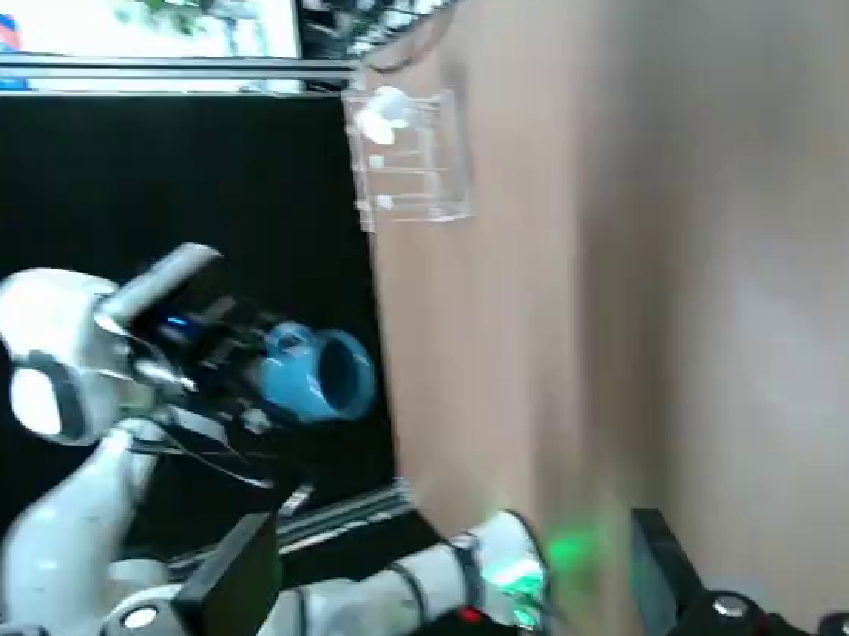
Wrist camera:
If the end effector travels 5.6 inches straight along where it's pointed, does it stop short of the blue cup at x=312, y=369? Yes or no?
Yes

What side-to-side motion aligns the claw with the blue cup at x=312, y=369 (inches)?
Left by 5.1 inches

